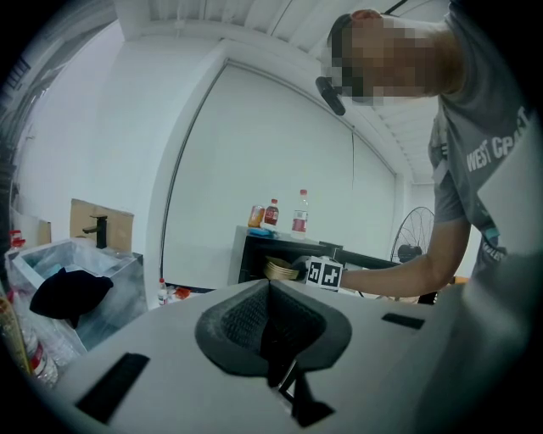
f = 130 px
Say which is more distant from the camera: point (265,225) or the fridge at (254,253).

point (265,225)

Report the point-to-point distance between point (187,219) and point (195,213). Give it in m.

roughly 0.069 m

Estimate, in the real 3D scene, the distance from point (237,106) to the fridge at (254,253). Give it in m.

roughly 1.169 m

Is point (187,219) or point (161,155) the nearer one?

point (161,155)

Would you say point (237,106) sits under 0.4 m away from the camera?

no

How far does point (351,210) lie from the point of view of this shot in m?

roughly 1.375 m

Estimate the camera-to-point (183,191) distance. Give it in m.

roughly 0.788 m

